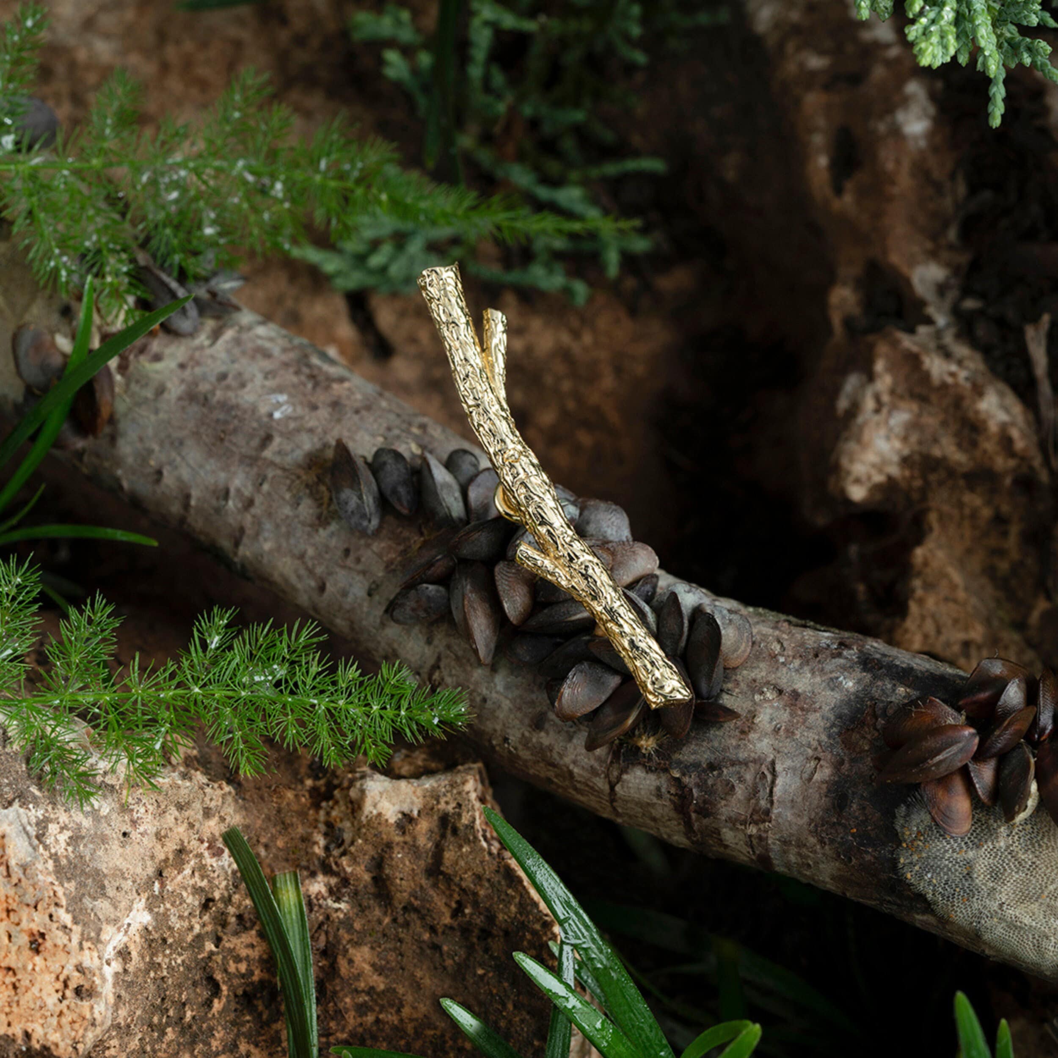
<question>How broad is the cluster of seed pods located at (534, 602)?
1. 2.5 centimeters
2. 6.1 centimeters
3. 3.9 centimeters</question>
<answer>1</answer>
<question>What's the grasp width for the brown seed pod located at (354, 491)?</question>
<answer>0.6 centimeters</answer>
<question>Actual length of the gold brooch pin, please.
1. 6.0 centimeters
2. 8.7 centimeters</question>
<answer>1</answer>
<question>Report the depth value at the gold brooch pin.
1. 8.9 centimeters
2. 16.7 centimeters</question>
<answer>2</answer>
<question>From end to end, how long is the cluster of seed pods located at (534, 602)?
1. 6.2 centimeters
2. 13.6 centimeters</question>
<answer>1</answer>
